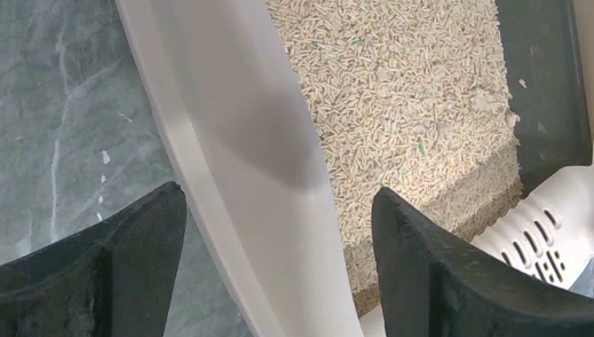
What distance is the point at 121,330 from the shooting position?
0.098 meters

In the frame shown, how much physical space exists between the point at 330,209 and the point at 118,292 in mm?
108

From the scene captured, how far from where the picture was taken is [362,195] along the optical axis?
0.314 meters

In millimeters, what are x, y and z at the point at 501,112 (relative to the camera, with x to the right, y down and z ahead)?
(156, -42, 373)

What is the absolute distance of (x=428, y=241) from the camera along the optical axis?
0.325ft

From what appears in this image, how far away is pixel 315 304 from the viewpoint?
21.9 cm

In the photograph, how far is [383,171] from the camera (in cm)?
31.9

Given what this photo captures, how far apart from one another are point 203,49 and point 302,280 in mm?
103

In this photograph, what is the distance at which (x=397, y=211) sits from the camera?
117mm

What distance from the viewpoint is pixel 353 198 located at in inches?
12.26

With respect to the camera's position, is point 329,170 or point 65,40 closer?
point 65,40

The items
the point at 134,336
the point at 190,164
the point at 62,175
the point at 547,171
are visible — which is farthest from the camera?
the point at 547,171

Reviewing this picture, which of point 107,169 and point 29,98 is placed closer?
point 29,98

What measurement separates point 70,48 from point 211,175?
93 mm

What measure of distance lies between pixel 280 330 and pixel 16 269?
173mm

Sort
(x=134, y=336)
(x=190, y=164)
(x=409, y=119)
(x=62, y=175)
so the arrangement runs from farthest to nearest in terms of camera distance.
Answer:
1. (x=409, y=119)
2. (x=62, y=175)
3. (x=190, y=164)
4. (x=134, y=336)

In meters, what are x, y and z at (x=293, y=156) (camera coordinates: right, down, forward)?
(-0.001, -0.005, 0.179)

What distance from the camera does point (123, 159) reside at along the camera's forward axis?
0.253 m

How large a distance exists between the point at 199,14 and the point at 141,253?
0.099 m

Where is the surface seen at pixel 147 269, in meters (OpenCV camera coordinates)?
(-0.034, 0.023, 0.113)

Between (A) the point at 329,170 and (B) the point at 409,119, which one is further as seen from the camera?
(B) the point at 409,119

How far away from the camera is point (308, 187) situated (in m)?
0.184

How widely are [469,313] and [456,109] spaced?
0.302 meters
